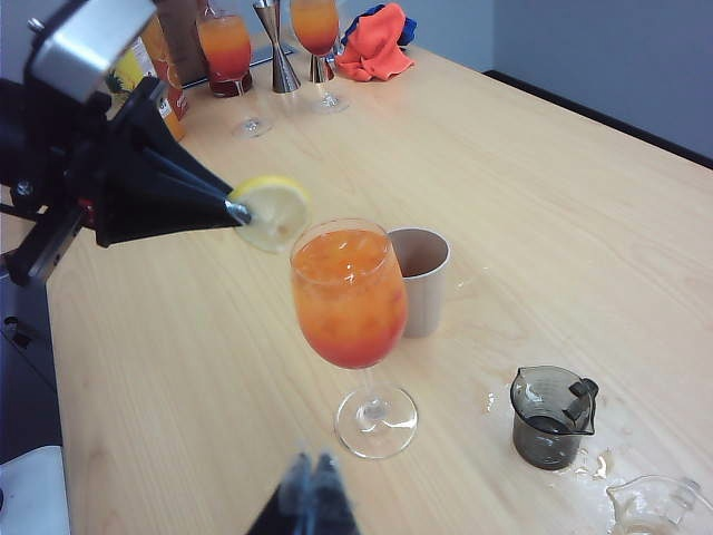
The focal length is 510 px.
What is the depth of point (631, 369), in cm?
45.4
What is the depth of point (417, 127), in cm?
84.6
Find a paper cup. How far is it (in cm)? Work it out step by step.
Pixel: (421, 250)
Opposite edges: (416, 227), (433, 330)
Apparent size = sqrt((433 - 416)**2 + (330 - 227)**2) = 104 px
Actual size ~ 10.4 cm
Depth = focal length * actual size / apparent size = 510 * 10.4 / 104 = 51.0 cm
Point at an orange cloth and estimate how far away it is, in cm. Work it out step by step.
Pixel: (372, 55)
Opposite edges: (338, 65), (399, 36)
Apparent size = sqrt((399 - 338)**2 + (65 - 36)**2) = 68 px
Actual size ~ 13.6 cm
Depth = focal length * actual size / apparent size = 510 * 13.6 / 68 = 102.0 cm
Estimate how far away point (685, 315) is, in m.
0.49
